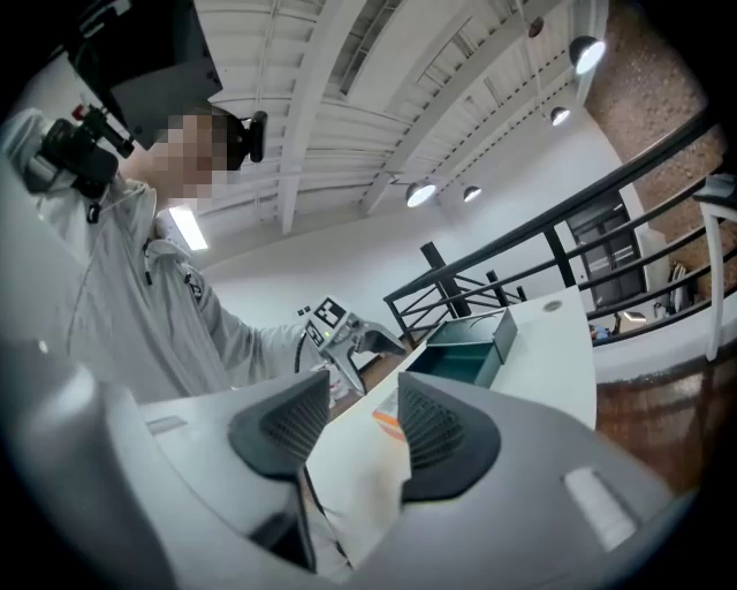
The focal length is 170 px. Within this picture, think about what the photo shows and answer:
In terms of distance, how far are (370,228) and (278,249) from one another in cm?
172.4

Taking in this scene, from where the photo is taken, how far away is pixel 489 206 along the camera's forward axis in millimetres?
3322

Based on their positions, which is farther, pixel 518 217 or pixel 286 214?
pixel 518 217

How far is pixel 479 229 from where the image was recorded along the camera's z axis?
12.180ft

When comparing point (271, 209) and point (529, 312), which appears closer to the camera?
point (529, 312)

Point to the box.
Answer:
[468, 353]

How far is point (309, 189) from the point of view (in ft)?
7.630

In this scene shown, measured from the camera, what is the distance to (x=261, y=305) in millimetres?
2241

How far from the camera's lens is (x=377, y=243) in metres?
3.234

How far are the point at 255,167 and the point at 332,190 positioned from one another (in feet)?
4.236

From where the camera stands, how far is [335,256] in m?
2.851

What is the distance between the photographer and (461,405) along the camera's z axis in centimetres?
6.3

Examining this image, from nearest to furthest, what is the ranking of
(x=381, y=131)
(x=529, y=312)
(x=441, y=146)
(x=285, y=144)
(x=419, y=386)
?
1. (x=419, y=386)
2. (x=529, y=312)
3. (x=285, y=144)
4. (x=381, y=131)
5. (x=441, y=146)

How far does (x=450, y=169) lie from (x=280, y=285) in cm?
397.0

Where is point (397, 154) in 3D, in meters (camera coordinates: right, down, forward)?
(0.438, -2.136, 2.268)

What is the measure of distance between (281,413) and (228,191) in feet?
8.632

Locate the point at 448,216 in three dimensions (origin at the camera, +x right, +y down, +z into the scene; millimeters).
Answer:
(2119, -2059, 4220)

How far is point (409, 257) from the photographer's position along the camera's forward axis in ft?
11.382
